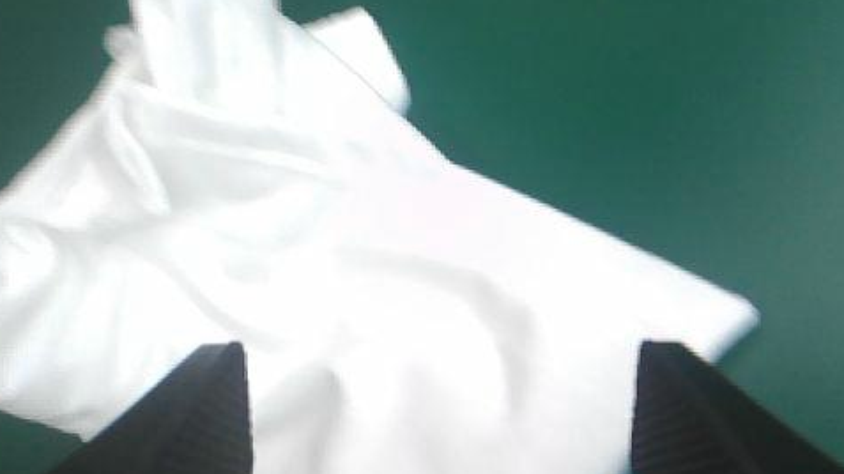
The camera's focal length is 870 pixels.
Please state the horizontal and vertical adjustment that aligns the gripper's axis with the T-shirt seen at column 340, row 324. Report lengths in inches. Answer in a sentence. The sideways and vertical offset from the gripper's axis to the T-shirt seen at column 340, row 324 is 1.3 in left and 3.6 in down.
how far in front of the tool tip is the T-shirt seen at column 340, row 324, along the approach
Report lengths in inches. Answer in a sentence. The remaining forward travel before the fingers are even with the T-shirt seen at column 340, row 324 is 7.0 in.
